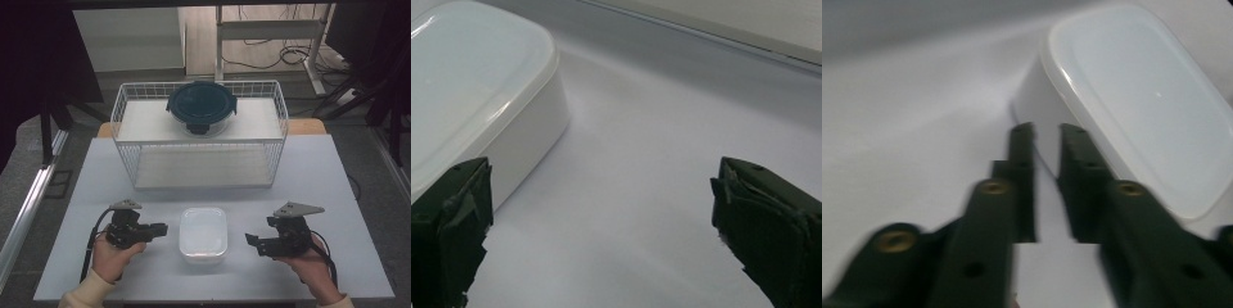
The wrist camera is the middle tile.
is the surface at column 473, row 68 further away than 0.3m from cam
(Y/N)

N

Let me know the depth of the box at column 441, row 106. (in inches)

6.0

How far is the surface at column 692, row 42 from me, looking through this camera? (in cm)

25.0

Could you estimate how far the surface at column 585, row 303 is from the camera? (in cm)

16.1

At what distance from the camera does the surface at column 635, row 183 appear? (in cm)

19.3

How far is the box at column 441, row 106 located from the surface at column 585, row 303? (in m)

0.123

